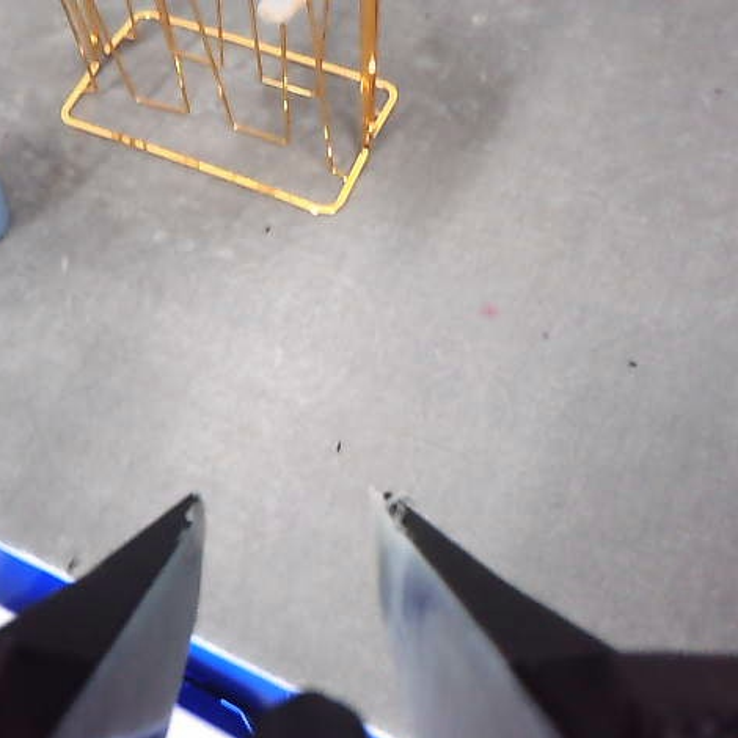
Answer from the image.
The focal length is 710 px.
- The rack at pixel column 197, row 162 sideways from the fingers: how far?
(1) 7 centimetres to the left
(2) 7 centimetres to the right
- 1
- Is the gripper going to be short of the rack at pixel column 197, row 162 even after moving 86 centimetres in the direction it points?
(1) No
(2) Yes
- 1
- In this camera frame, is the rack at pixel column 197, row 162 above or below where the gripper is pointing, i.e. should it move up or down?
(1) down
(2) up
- 2
